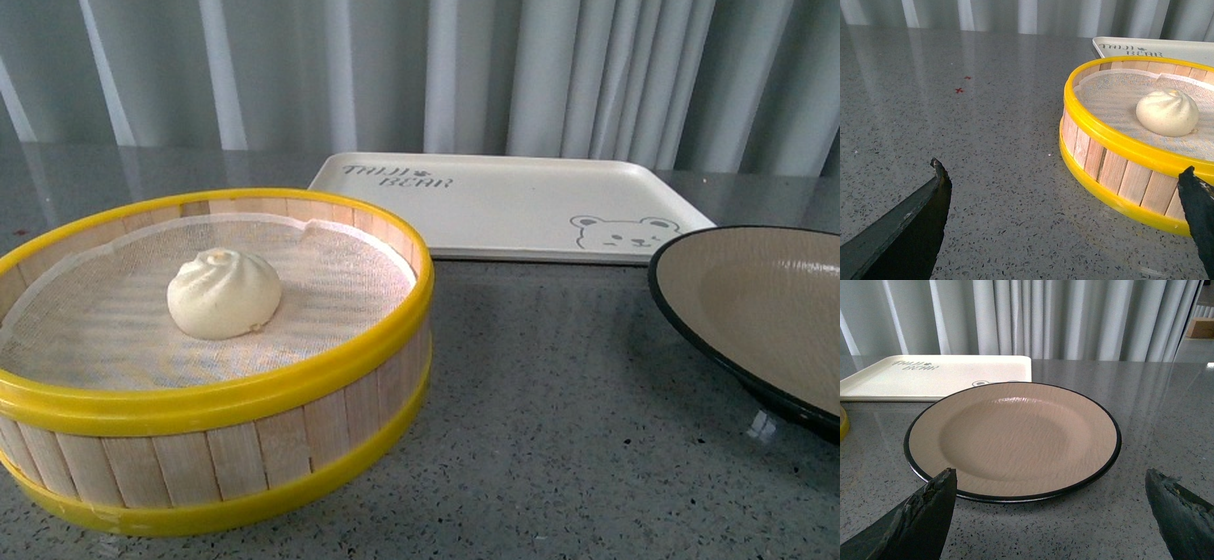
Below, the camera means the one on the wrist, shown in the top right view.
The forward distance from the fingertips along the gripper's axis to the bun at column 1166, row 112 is 15.4 centimetres.
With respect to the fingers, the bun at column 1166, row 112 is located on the right.
